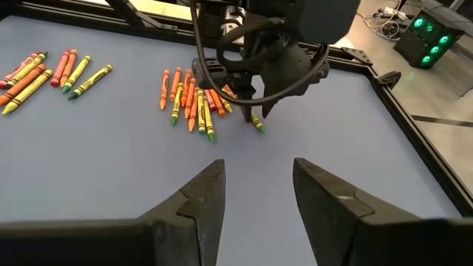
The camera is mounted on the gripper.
In the plane perpendicular to the gripper's axis, the tool must move to align with the red crayon seen at column 33, row 55 by 31.5 cm left and 3.7 cm up.
The orange crayon seen at column 176, row 80 sits 38.9 cm from the camera.
Along the tool axis, the red crayon seen at column 33, row 55 sits beyond the tool tip by 27.9 cm.
Relative to the jaws, the side-to-side position of the orange crayon seen at column 176, row 80 is 10.7 cm left.
